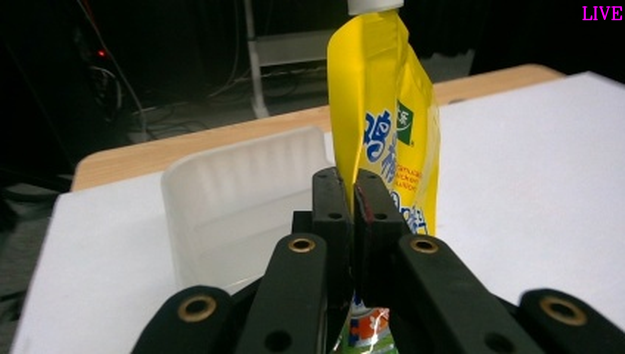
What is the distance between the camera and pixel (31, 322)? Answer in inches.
About 9.1 inches from the camera.
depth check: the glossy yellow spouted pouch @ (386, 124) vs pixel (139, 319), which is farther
Pixel (139, 319) is deeper.
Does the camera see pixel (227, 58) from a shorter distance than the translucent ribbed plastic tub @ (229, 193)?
nope
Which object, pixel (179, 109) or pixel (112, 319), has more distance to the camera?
Pixel (179, 109) is the farther one.
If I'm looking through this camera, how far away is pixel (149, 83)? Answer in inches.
Estimated at 64.3 inches.
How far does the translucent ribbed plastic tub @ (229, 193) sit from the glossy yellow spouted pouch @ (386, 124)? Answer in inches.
I'd say 6.8 inches.
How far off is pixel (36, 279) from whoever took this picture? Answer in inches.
10.1 inches.
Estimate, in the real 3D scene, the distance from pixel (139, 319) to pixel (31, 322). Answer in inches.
approx 3.0 inches
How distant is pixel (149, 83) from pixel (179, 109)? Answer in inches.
Somewhere around 7.4 inches.
